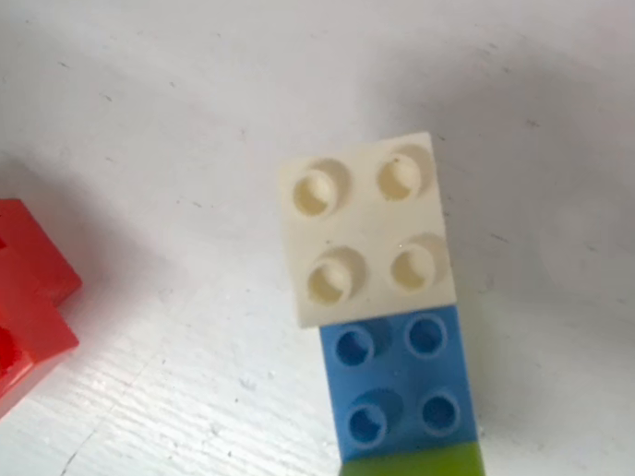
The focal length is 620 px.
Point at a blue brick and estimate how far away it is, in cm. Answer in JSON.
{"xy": [398, 374], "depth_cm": 13.8}
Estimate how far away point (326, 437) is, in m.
0.180
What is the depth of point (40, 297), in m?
0.166
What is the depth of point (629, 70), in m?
0.172
